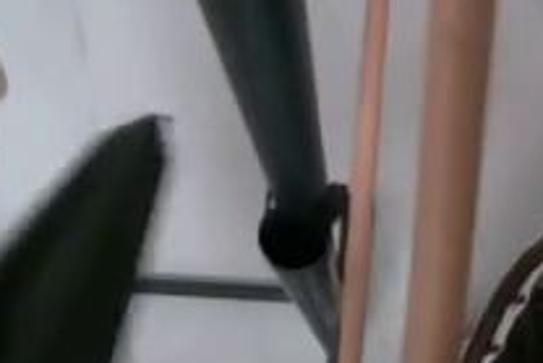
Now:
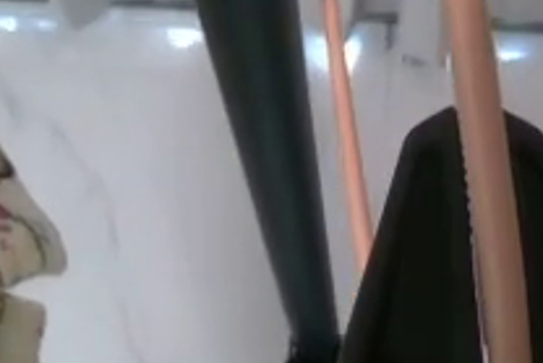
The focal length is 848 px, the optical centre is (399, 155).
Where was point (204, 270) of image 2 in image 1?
[181, 81]
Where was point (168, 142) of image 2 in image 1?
out of view
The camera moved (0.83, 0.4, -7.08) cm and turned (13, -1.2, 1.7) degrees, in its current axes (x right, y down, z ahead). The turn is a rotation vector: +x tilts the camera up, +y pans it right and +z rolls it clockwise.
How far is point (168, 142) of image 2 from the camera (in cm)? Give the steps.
In image 1: out of view, so can't triangulate
Depth by eye ≈ 125.6 cm
